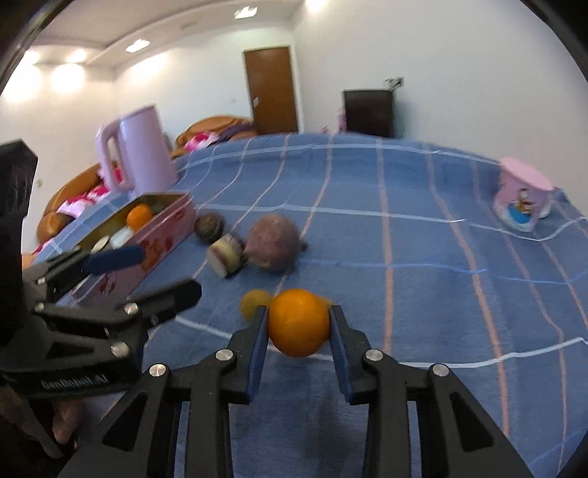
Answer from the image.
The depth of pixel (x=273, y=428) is 9.9 cm.
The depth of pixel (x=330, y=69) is 206.5 cm.
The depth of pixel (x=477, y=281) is 15.5 cm.
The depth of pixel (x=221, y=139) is 303.1 cm.
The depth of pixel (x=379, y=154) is 34.4 cm.
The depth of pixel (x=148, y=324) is 8.6 cm.
